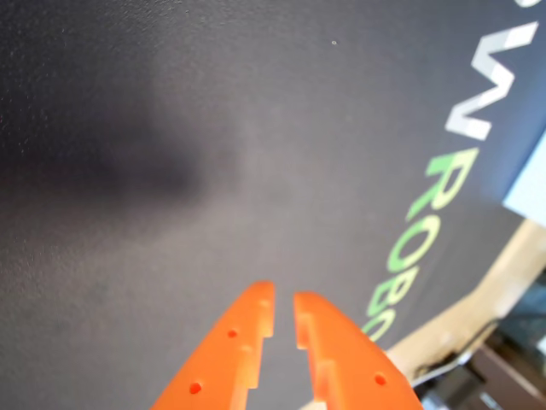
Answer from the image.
farther of the surface at column 56, row 33 and the surface at column 415, row 139: the surface at column 415, row 139
the surface at column 78, row 104 or the surface at column 105, row 336 farther away: the surface at column 105, row 336
the surface at column 205, row 212 observed depth: 14 cm
the surface at column 111, row 313 camera distance: 14 cm
the surface at column 287, row 182 observed depth: 16 cm
